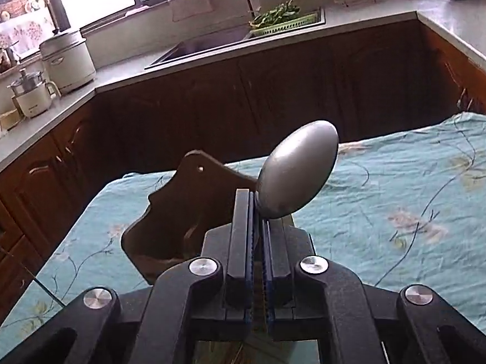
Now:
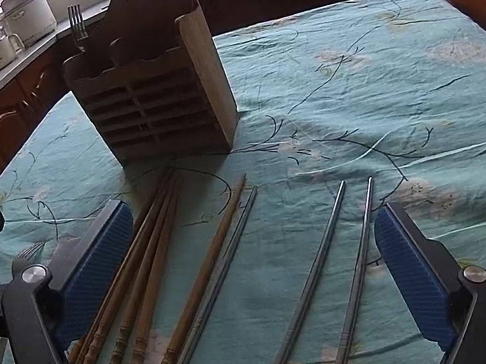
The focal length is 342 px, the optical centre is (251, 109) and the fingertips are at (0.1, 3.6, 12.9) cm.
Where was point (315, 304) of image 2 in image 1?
out of view
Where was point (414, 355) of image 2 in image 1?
out of view
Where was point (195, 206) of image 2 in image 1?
out of view
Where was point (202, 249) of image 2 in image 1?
out of view
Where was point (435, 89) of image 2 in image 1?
out of view
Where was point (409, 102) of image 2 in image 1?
[480, 299]
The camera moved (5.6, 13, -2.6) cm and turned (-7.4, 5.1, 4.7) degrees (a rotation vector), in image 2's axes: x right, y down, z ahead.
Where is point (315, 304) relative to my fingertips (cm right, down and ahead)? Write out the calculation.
Match in image 1: out of view, so can't triangulate
Estimated depth ≈ 16.8 cm
Right of the camera ≈ 3.6 cm
Down from the camera ≈ 11.0 cm
From the fingertips = (right, down, depth) − fingertips = (3.6, 11.0, 16.8) − (0.1, 3.6, 12.9) = (3.5, 7.4, 3.9) cm
Between the fingers? no
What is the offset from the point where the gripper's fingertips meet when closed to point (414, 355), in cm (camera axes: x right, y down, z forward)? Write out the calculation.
Match in image 1: out of view, so can't triangulate
Estimated depth ≈ 12.1 cm
Right of the camera ≈ 8.0 cm
Down from the camera ≈ 12.1 cm
From the fingertips = (right, down, depth) − fingertips = (8.0, 12.1, 12.1) − (0.1, 3.6, 12.9) = (7.9, 8.5, -0.8) cm
Between the fingers? no
